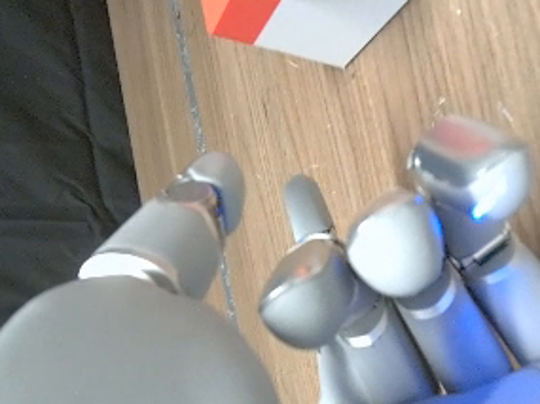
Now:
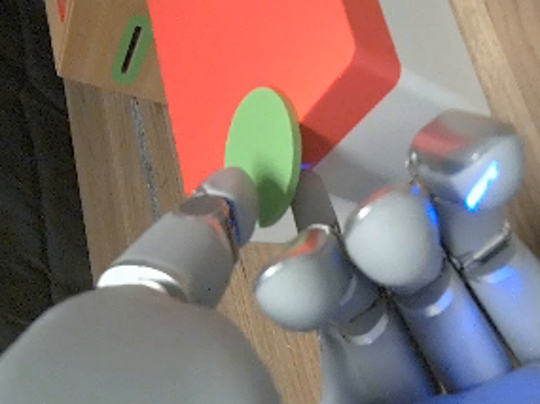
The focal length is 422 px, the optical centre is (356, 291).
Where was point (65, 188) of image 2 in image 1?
[102, 52]
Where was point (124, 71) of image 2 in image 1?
out of view
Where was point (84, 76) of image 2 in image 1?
out of view
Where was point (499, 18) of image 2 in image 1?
out of view
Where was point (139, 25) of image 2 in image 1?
out of view
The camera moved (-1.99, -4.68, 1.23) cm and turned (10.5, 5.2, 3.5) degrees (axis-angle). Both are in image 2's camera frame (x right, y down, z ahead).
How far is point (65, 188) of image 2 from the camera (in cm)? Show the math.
In image 1: (102, 52)
Lens distortion: small, but non-square pixels can throw off triangulation
Depth ≈ 64.6 cm
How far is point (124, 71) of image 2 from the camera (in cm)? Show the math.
In image 1: out of view, so can't triangulate
Depth ≈ 35.3 cm
